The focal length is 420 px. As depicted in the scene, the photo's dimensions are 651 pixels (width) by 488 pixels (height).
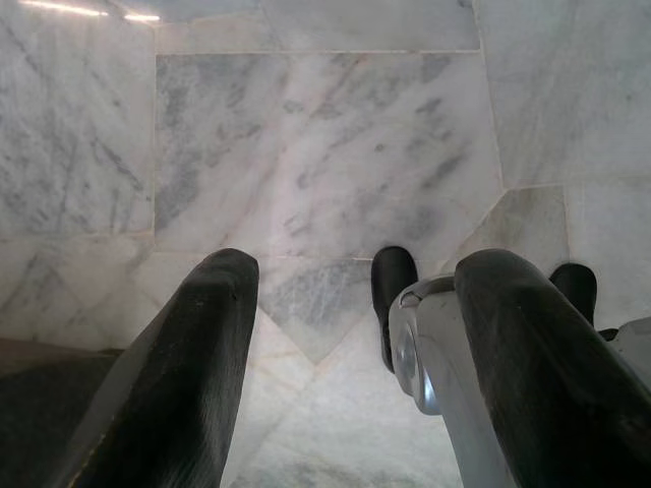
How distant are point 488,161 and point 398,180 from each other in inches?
5.34

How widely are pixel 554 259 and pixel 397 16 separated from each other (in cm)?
42.9

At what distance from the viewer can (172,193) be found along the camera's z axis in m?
0.654

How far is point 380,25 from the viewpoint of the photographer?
0.612 meters

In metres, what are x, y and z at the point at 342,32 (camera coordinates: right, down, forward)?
(0.017, -0.314, 0.617)

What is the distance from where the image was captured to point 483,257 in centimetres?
9.8

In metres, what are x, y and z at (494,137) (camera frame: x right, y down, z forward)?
(0.242, -0.154, 0.610)

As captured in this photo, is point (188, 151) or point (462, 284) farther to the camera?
point (188, 151)

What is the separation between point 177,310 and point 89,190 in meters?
0.706

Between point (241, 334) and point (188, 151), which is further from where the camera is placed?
point (188, 151)

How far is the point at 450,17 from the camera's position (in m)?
0.605

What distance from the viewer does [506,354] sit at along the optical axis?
0.251 feet

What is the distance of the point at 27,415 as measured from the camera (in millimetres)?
371

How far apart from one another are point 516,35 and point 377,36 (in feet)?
0.658

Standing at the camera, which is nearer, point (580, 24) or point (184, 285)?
point (184, 285)

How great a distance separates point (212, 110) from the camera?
25.21 inches

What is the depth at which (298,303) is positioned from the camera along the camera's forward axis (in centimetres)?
64.4

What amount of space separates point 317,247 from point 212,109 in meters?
0.270

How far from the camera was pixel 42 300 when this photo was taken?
2.241 feet

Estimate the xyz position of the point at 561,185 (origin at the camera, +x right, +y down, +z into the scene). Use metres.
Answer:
(0.340, -0.083, 0.606)

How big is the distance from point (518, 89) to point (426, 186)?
193 mm
